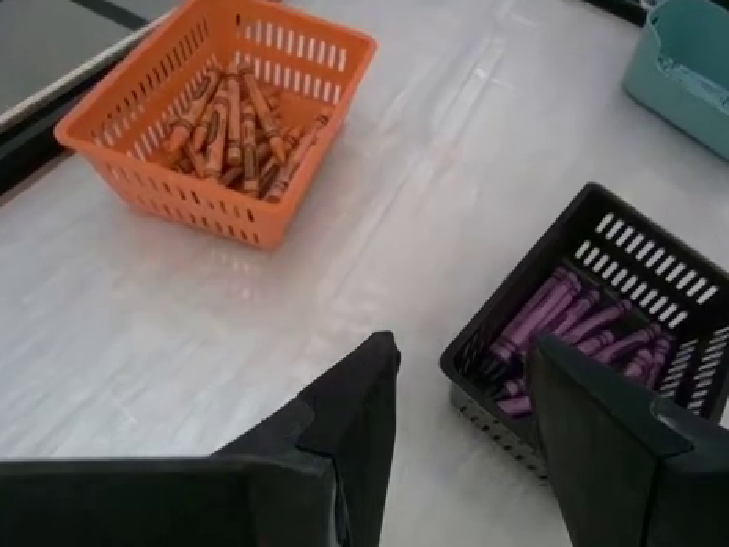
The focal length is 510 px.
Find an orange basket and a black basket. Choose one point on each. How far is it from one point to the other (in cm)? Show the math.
Orange basket: pixel (307, 54), depth ≈ 33.0 cm
Black basket: pixel (604, 239), depth ≈ 30.8 cm
Difference across the image ≈ 22.1 cm
Depth difference = 33.0 - 30.8 = 2.2 cm
Total distance = √(difference across the image² + depth difference²) = √(22.1² + 2.2²) = 22.2 cm
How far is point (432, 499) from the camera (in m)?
0.240
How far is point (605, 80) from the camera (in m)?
0.462
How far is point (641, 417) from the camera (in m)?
0.068
